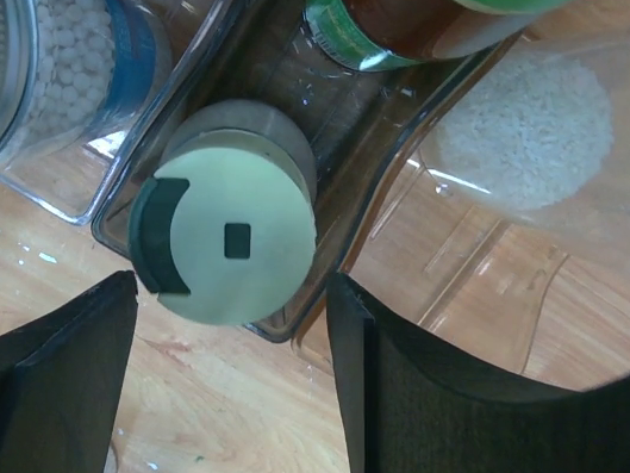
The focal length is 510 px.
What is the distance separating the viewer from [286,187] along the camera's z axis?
0.12 metres

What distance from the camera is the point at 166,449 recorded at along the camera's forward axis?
268 millimetres

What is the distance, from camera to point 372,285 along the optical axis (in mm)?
253

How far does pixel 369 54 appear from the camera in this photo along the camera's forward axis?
0.511 feet

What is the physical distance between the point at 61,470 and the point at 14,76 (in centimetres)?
6.9

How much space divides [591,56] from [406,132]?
0.07 m

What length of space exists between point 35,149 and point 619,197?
0.390 ft

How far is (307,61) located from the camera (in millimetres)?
220

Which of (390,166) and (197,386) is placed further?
(197,386)

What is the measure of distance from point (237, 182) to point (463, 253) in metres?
0.16

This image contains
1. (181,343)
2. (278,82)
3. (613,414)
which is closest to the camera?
(613,414)

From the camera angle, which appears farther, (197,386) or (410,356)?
(197,386)

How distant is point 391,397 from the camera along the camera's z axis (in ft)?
0.27

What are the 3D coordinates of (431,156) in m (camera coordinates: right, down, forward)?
(0.049, -0.034, 0.225)

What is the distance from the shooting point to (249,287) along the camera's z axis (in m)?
0.13

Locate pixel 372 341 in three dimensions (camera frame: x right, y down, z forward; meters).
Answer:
(0.010, 0.019, 0.096)

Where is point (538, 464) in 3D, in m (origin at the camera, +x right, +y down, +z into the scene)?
(0.020, 0.020, 0.049)

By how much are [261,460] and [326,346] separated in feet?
0.24

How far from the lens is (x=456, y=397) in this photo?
5.9cm

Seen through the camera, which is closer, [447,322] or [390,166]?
[390,166]

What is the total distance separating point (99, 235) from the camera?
166 millimetres

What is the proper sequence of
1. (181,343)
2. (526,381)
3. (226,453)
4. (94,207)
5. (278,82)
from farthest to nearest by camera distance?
1. (226,453)
2. (181,343)
3. (278,82)
4. (94,207)
5. (526,381)

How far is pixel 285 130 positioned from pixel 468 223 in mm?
116
